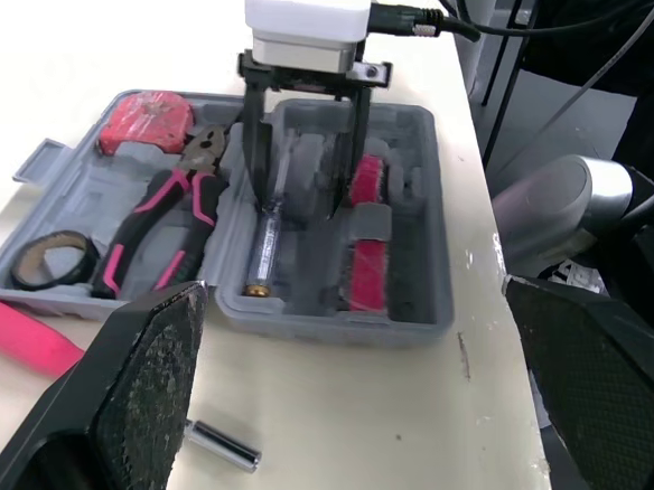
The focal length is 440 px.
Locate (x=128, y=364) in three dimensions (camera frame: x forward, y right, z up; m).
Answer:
(0.061, -0.028, -0.017)

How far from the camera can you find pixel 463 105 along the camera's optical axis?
1.209ft

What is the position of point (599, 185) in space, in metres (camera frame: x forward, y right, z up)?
(0.362, 0.223, 0.049)

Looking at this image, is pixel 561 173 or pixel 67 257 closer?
pixel 67 257

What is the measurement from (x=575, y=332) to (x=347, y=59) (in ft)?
0.488

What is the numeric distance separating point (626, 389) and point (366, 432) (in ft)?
0.497

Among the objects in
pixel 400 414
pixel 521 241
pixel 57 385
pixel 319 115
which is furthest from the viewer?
pixel 521 241

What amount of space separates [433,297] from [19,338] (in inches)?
8.15

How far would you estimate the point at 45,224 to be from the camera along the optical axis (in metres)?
0.264

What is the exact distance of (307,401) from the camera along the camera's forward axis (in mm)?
207

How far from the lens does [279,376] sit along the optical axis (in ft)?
0.704

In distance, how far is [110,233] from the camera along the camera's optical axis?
0.847ft

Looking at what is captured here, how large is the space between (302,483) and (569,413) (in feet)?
0.461

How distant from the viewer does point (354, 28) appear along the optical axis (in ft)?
0.553

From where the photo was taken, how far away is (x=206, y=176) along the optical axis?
0.874ft

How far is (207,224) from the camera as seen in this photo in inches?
9.67

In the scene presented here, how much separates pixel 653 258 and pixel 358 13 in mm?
273

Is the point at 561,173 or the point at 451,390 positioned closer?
the point at 451,390

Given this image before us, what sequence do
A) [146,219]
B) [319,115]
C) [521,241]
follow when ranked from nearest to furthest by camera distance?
[146,219]
[319,115]
[521,241]

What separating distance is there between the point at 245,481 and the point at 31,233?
0.627 feet

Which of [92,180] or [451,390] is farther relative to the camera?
[92,180]

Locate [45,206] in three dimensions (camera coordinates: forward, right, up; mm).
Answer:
(269, -175, 24)

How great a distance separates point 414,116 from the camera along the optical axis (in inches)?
12.70
